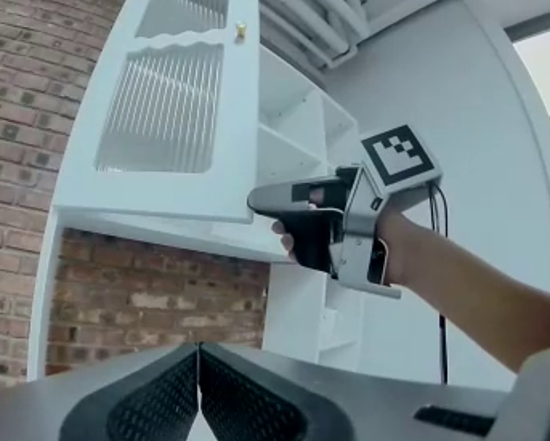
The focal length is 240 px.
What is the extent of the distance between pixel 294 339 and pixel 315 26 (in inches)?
58.78

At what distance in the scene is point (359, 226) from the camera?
227mm

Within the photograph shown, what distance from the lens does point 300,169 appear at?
0.86m

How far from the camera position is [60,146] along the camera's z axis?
19.10 inches

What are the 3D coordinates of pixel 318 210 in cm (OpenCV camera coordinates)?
(4.5, -1.0, 25.8)

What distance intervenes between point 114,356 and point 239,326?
1.541ft

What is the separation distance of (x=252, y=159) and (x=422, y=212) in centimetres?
109.9

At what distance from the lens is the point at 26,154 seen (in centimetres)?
41.2

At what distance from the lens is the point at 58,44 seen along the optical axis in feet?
1.57

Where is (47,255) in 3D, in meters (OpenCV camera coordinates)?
(-0.327, 0.053, 0.249)

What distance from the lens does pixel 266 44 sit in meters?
1.29

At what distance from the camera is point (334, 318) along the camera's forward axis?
3.011 ft

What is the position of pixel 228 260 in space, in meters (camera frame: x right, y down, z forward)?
(-0.166, 0.148, 0.871)

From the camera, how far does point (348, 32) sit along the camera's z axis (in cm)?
134.6

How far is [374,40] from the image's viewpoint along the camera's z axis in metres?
1.47

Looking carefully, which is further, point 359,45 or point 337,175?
point 359,45

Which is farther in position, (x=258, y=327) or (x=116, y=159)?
(x=258, y=327)

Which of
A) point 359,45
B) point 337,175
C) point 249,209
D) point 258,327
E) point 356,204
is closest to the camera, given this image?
point 356,204

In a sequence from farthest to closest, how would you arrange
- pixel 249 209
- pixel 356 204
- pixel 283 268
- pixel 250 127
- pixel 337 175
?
pixel 283 268, pixel 250 127, pixel 249 209, pixel 337 175, pixel 356 204

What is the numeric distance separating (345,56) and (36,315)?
185.8cm

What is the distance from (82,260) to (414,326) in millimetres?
1311

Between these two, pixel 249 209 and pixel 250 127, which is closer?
pixel 249 209

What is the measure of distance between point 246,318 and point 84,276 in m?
0.61
